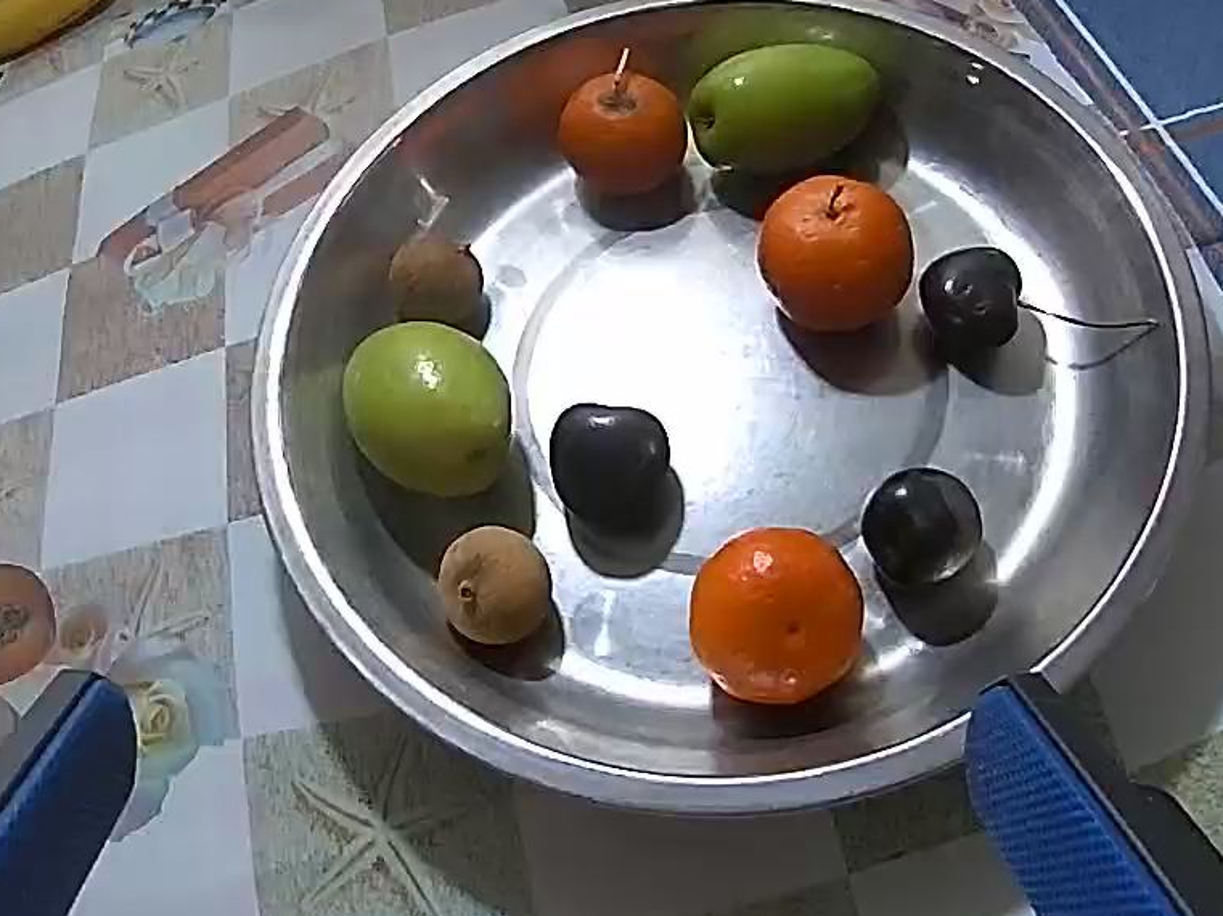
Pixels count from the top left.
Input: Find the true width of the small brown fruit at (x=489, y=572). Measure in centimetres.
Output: 2.4 centimetres
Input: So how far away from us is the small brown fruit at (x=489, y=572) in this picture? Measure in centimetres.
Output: 21.4 centimetres
